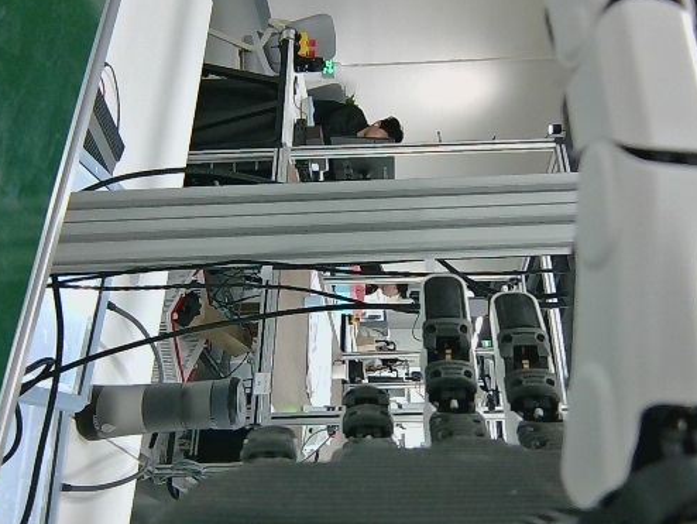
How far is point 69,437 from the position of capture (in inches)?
36.63

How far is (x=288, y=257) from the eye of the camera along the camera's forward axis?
51.0 centimetres

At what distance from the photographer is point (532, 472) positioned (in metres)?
0.097

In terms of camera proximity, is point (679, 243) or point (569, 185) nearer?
point (679, 243)

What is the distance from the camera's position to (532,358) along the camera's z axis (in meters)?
0.220

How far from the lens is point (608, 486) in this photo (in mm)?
76

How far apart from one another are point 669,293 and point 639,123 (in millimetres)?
21

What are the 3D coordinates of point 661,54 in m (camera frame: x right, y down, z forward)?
(0.040, -0.026, 0.081)

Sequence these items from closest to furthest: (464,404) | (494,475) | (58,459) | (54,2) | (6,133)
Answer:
(494,475) → (464,404) → (6,133) → (54,2) → (58,459)

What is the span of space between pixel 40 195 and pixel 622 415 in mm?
348

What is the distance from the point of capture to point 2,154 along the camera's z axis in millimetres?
323

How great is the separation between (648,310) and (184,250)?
463mm

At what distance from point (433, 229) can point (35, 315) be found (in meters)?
0.277

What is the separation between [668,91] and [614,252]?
0.021m

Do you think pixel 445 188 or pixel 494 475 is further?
pixel 445 188

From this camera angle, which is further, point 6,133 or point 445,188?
point 445,188

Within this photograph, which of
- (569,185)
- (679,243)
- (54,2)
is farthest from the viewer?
(569,185)

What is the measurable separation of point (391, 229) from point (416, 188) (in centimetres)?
3.8

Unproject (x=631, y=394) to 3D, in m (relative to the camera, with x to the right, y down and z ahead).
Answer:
(0.033, 0.015, 0.074)

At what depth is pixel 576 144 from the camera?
8.9 centimetres

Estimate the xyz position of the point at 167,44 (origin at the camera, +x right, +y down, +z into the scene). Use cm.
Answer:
(-37.4, -45.0, 138.5)

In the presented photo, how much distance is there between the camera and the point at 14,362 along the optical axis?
0.329 meters

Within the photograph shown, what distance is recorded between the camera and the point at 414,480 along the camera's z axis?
0.097 meters
